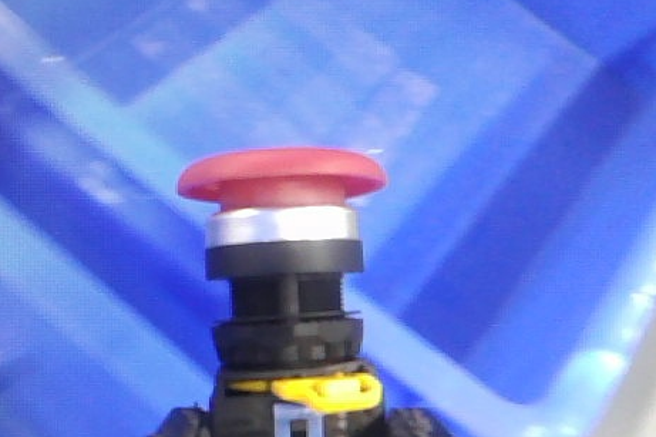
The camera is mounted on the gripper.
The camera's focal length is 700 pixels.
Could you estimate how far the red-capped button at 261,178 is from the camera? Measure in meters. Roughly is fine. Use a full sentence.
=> The range from the camera to the red-capped button at 261,178 is 0.11 m.
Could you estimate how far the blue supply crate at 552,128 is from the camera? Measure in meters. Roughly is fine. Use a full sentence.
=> The range from the camera to the blue supply crate at 552,128 is 0.52 m.
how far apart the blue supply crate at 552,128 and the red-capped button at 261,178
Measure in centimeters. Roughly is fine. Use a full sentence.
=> The blue supply crate at 552,128 and the red-capped button at 261,178 sit about 46 cm from each other.
